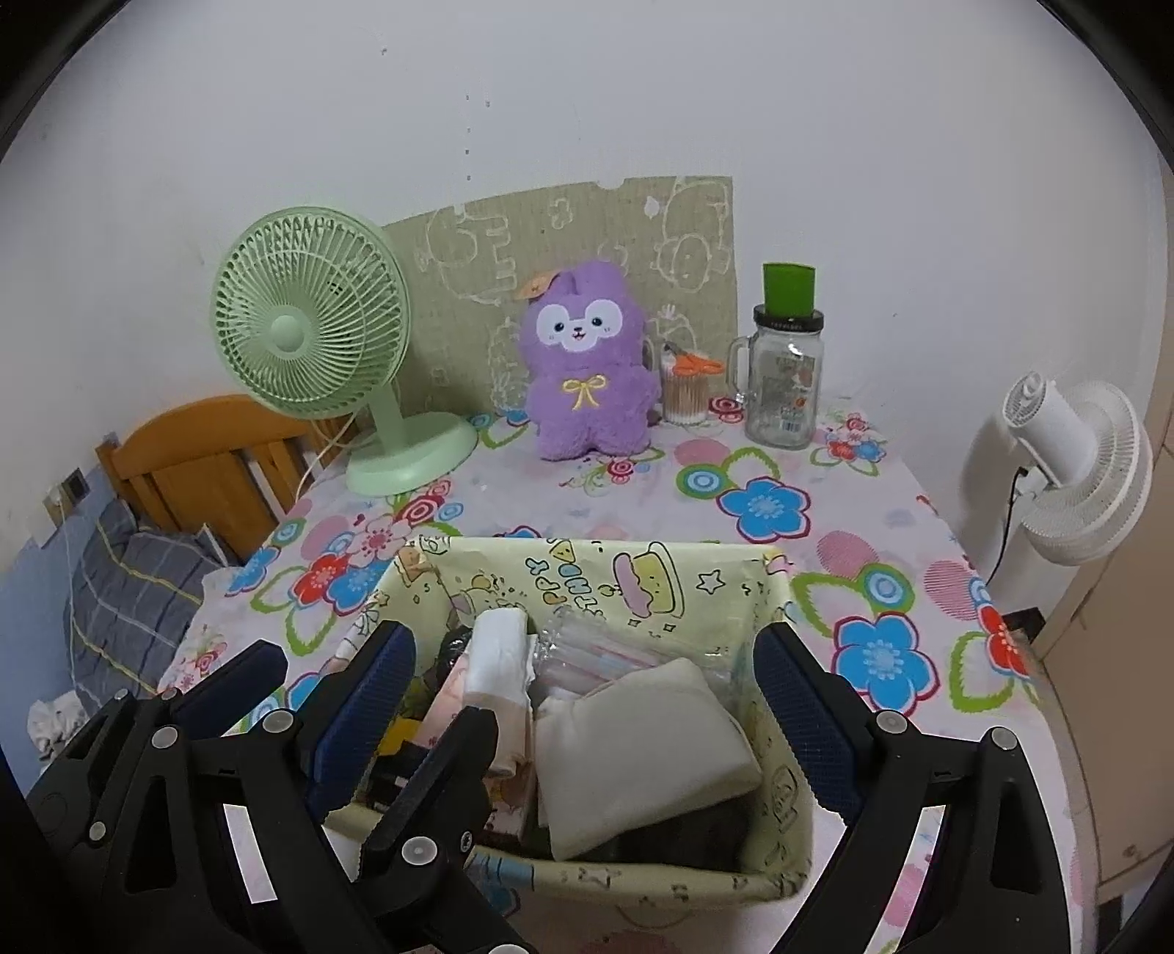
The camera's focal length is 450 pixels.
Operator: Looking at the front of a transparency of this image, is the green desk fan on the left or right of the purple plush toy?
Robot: left
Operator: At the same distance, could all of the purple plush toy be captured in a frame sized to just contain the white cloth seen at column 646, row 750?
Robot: no
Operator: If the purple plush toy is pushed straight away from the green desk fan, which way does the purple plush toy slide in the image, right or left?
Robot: right
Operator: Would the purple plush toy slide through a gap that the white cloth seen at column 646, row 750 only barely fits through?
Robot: no
